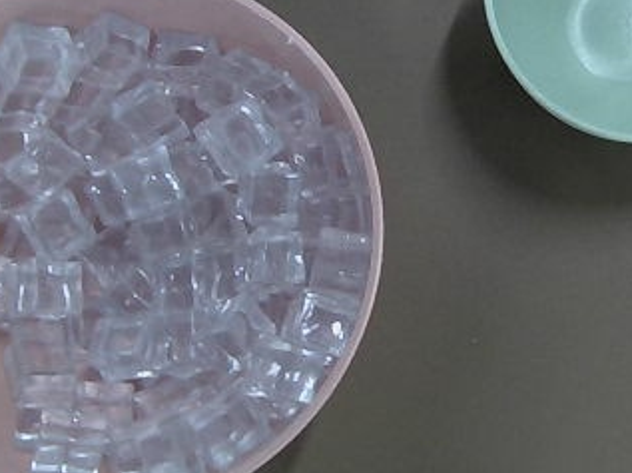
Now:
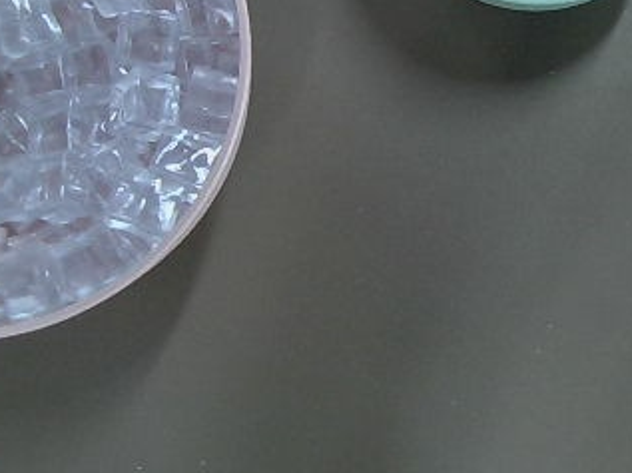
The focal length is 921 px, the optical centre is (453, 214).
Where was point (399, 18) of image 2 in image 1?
[503, 145]
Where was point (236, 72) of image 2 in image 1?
[368, 233]
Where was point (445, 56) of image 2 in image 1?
[551, 182]
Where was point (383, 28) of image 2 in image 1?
[488, 156]
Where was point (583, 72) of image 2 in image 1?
out of view
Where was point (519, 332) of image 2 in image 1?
out of view
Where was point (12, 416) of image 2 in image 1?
out of view
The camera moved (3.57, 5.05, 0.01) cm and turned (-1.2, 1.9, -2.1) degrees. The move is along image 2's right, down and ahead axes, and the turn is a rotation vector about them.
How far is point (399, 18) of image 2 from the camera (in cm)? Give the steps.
Same point in image 1: (503, 145)
Lens distortion: small
With the camera's turn undone = (503, 145) rotated by (1.2, -1.9, 2.1) degrees = (475, 127)
Shift in y = 127 - 18 = 109 px
Pixels from centre = 127 - 214 = -87 px
Depth = (focal length * move down - pixels from centre * move ahead) / shift = (921 * 5.05 - (-87) * 0.01) / 109 = (4651.05 - (-0.87)) / 109 = 4651.92 / 109 = 42.7 cm
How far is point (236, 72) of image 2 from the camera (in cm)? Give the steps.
Same point in image 1: (368, 233)
Lens distortion: small
With the camera's turn undone = (368, 233) rotated by (1.2, -1.9, 2.1) degrees = (337, 210)
Shift in y = 210 - 72 = 138 px
Pixels from centre = 210 - 214 = -4 px
Depth = (focal length * move down - pixels from centre * move ahead) / shift = (921 * 5.05 - (-4) * 0.01) / 138 = (4651.05 - (-0.04)) / 138 = 4651.09 / 138 = 33.7 cm
